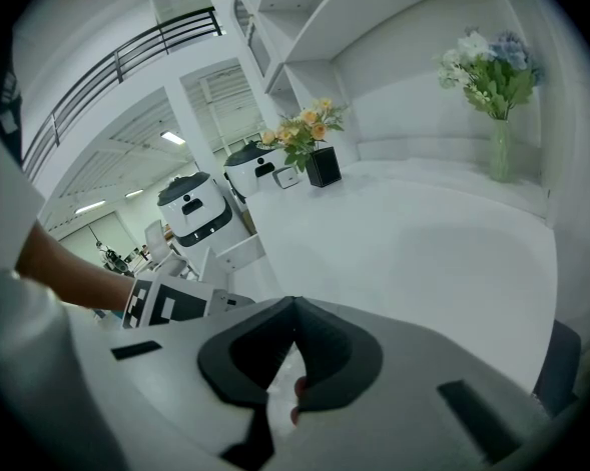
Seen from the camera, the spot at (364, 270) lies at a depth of 0.184 meters.
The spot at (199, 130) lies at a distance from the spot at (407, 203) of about 2.133 meters.
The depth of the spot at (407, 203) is 0.257 meters.
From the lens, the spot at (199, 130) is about 1.389 meters away.
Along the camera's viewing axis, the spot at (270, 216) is 0.453 meters out.
